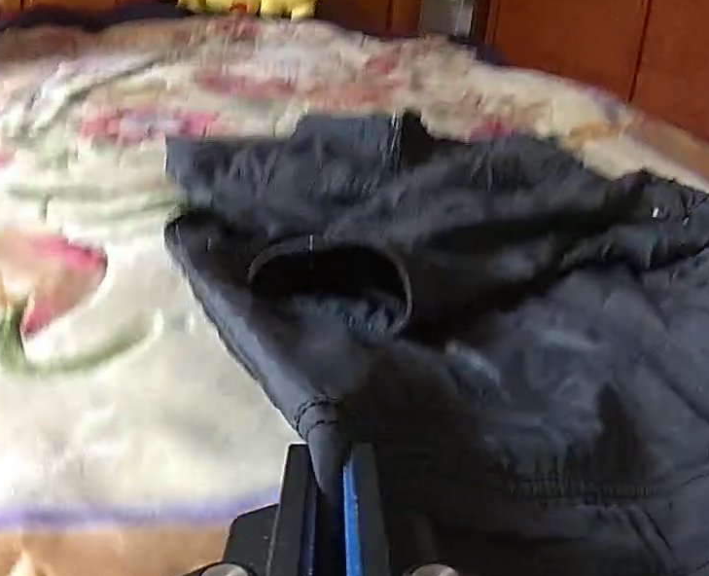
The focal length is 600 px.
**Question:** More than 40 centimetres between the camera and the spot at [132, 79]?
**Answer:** Yes.

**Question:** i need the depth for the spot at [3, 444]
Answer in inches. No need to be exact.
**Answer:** The spot at [3, 444] sits about 10 inches away.

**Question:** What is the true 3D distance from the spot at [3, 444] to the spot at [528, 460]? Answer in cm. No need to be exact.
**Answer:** Around 23 centimetres, point to point.

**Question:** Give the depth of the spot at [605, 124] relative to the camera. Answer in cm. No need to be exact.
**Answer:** About 94 centimetres.

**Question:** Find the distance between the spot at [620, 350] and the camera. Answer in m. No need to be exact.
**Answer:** Looks like 0.29 metres.

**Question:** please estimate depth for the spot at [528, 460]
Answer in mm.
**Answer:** The camera is 223 millimetres from the spot at [528, 460].

